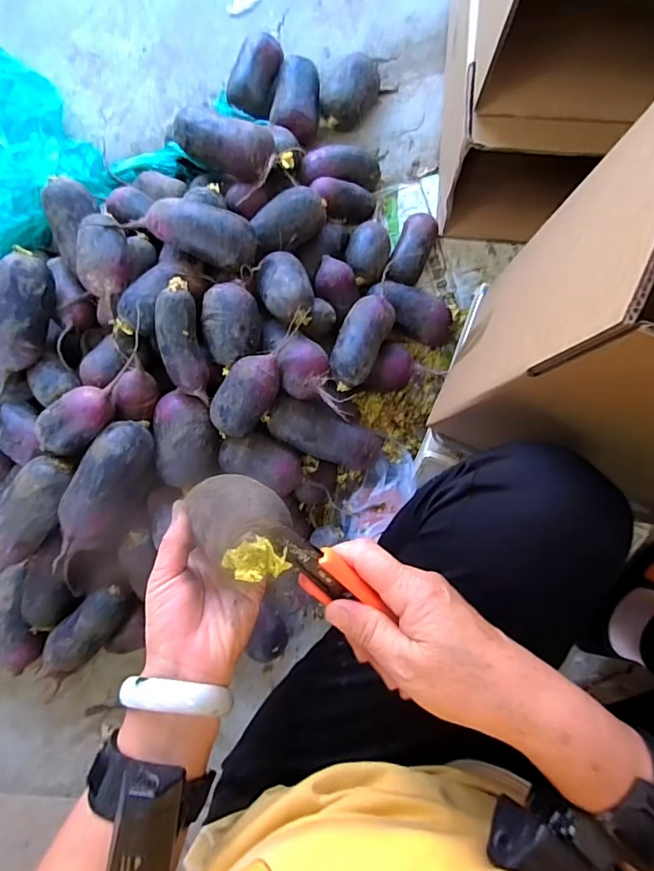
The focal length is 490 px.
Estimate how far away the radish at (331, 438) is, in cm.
64.6
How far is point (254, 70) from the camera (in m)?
0.725
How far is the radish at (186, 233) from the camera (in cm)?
60.4
